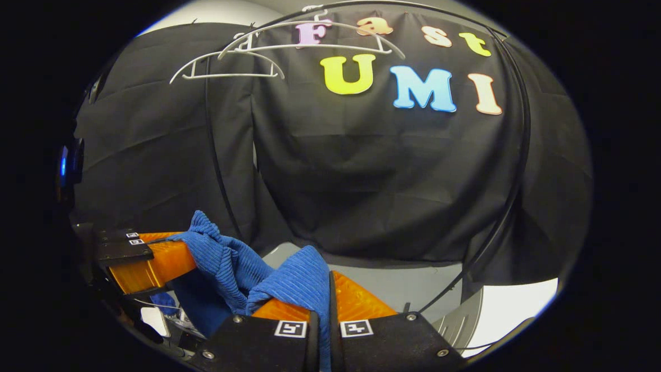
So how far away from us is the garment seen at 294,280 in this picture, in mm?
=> Its depth is about 106 mm.
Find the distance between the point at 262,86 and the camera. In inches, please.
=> 35.8 in.
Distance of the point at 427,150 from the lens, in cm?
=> 84.3 cm from the camera.
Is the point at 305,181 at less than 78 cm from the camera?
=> no
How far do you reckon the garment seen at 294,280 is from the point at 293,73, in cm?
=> It comes to 112.5 cm.
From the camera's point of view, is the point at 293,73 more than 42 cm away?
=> yes
